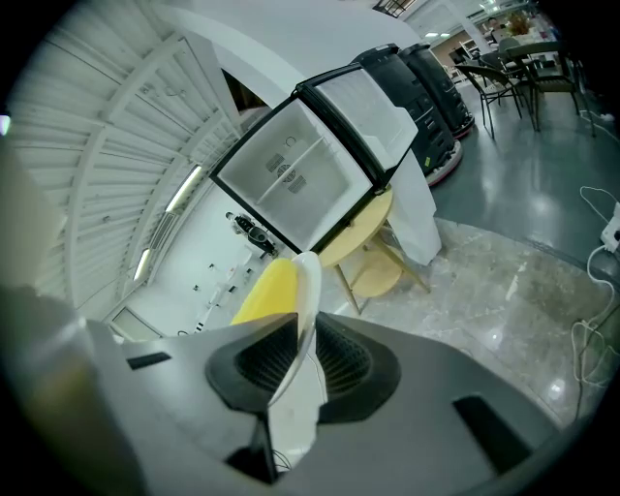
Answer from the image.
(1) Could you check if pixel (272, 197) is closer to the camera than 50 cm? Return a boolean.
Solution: False
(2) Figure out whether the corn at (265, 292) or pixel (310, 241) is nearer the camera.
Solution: Looks like the corn at (265, 292).
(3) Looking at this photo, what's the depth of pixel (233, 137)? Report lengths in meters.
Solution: The camera is 2.785 m from pixel (233, 137).
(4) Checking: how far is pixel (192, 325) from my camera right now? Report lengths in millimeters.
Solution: Somewhere near 3715 mm.
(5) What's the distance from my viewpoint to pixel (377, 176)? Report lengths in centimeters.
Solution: 48.3 cm or so.
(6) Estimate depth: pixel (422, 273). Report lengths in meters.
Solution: Somewhere near 0.863 m.
